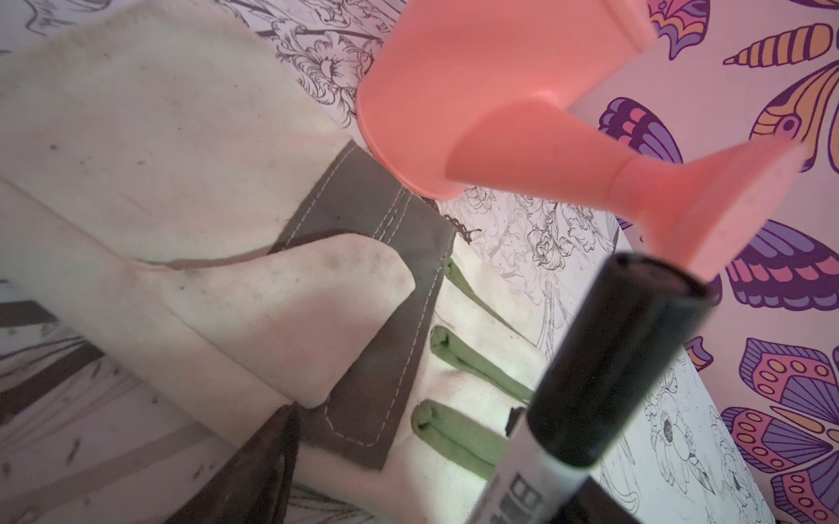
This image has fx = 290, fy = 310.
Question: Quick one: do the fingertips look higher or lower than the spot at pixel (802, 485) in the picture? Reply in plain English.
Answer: In the picture, the fingertips appear higher than the spot at pixel (802, 485).

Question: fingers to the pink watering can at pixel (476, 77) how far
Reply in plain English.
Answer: 5.2 inches.

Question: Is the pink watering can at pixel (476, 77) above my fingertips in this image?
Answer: Yes.

